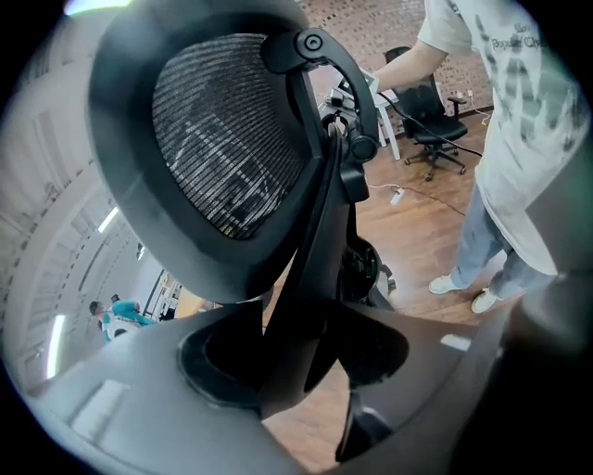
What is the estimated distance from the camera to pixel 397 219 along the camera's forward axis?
42.21 inches

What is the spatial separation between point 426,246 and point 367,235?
0.498 meters

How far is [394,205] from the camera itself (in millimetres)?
1153

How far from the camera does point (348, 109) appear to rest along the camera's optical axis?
0.238m

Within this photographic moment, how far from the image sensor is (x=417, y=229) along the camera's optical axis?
914 mm

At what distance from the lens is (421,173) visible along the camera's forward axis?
3.645 ft

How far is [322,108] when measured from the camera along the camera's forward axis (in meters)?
0.254

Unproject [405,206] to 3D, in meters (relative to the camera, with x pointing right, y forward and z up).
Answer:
(0.993, 1.076, 0.258)

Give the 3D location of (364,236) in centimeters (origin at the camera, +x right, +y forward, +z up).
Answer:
(61.6, 119.3, -1.4)

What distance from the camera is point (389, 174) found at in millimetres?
1378

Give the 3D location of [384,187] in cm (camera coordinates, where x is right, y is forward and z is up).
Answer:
(95.2, 133.7, 51.0)

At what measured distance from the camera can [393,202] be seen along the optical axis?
117.0cm

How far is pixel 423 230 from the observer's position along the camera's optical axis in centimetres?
87.6
